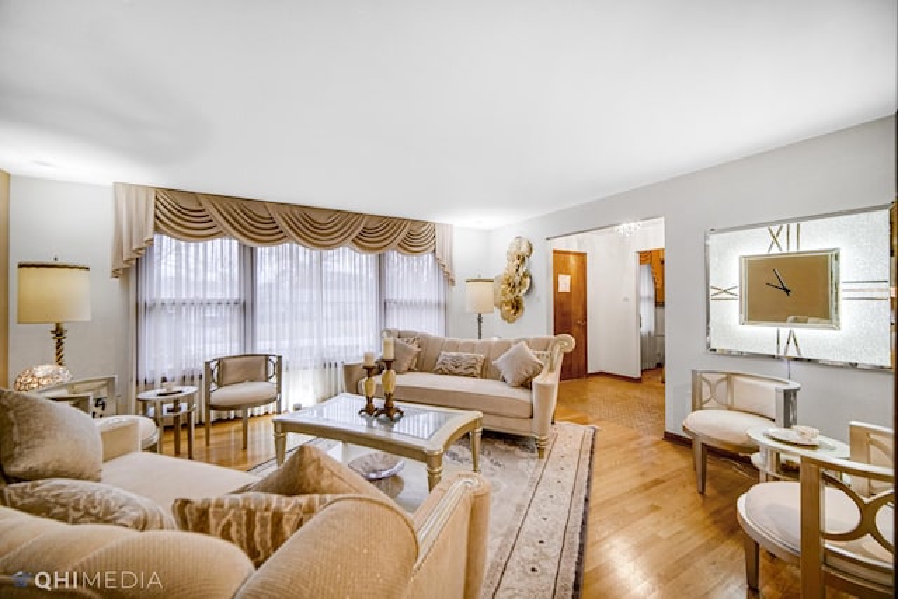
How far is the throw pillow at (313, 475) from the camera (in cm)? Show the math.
Endpoints: (237, 491), (390, 499)
Actual span ≈ 33.6 cm
Span in the image = √((390 - 237)² + (499 - 491)²) = 153 px
Focal length ≈ 350 px
Depth = focal length · actual span / span in the image = 350 · 33.6 / 153 = 76.9 cm
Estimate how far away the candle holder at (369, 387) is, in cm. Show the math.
Endpoints: (372, 365), (367, 416)
Actual span ≈ 36.1 cm
Span in the image = √((372 - 367)² + (416 - 365)²) = 51 px
Depth = focal length · actual span / span in the image = 350 · 36.1 / 51 = 247.7 cm
